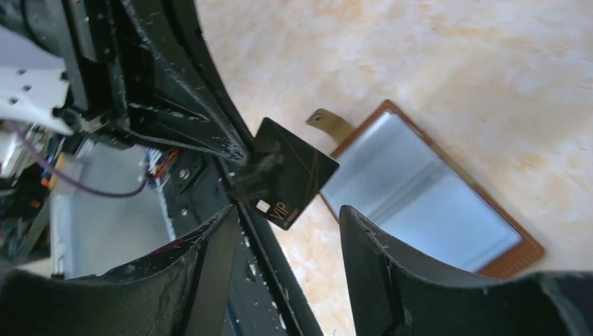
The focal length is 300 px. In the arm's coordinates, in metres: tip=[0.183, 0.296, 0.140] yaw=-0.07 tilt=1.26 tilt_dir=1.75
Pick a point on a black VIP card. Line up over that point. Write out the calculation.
Black VIP card: pixel (287, 171)
Going straight down, the gripper lands at: (385, 233)
Error right in the image ≈ -0.024 m
Error up in the image ≈ 0.032 m
Image right, in the arm's axes = (cos(yaw), sin(yaw)) = (cos(-0.07), sin(-0.07)) = (0.998, -0.070)
Image up, in the arm's axes = (-sin(yaw), cos(yaw)) = (0.070, 0.998)
Move = error right × image right + error up × image up = -0.024 × (0.998, -0.070) + 0.032 × (0.070, 0.998) = (-0.022, 0.034) m
New position = tip + move = (0.183, 0.296) + (-0.022, 0.034) = (0.161, 0.330) m
Distance to move = √((-0.022)² + 0.034²) = 0.040 m
Lined up already (within 0.02 m)? 0.040 ≥ 0.02, so no
